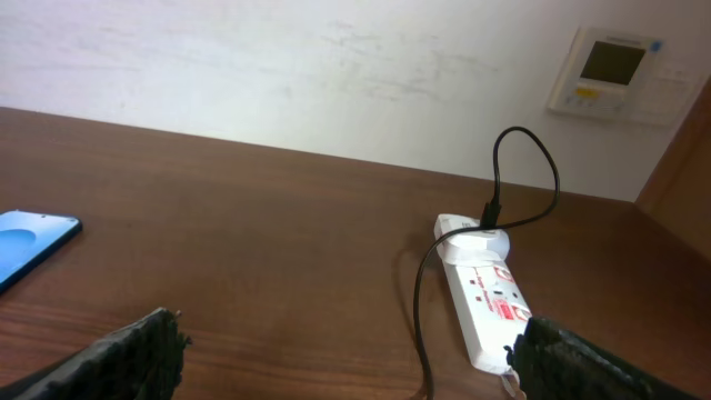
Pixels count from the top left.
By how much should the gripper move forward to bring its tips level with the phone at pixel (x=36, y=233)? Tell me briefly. To be level with the phone at pixel (x=36, y=233), the gripper must still advance 21.5 centimeters.
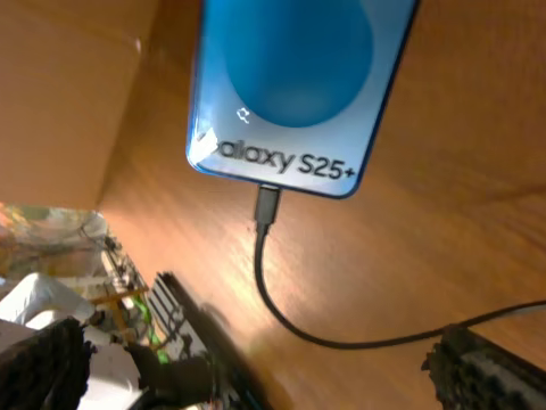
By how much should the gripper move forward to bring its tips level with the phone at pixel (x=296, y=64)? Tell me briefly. To be level with the phone at pixel (x=296, y=64), the gripper must still advance 7.4 centimeters.
